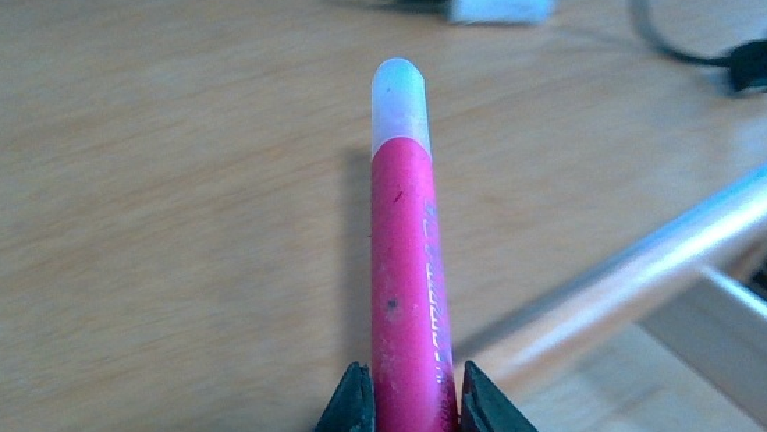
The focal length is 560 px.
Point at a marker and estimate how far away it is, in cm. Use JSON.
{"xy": [405, 326], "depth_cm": 10.3}
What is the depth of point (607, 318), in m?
0.161
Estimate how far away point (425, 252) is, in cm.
11.6
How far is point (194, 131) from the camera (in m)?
0.205
